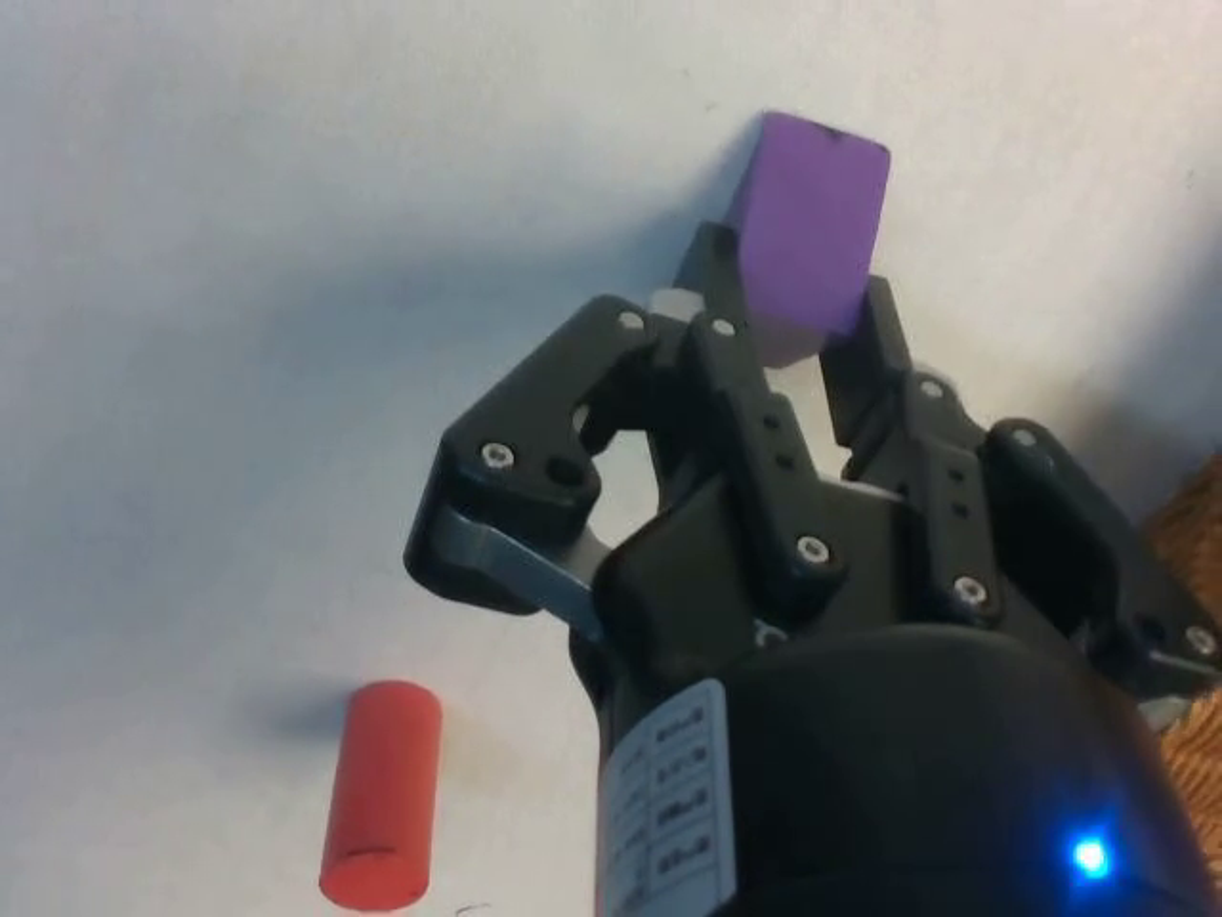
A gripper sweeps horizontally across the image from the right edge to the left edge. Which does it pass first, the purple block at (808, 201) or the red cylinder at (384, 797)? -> The purple block
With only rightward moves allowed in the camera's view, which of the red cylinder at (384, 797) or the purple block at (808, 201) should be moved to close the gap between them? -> The red cylinder
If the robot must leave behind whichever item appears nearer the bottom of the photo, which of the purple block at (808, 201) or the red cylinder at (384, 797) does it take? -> The purple block
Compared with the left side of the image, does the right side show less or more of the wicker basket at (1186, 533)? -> More
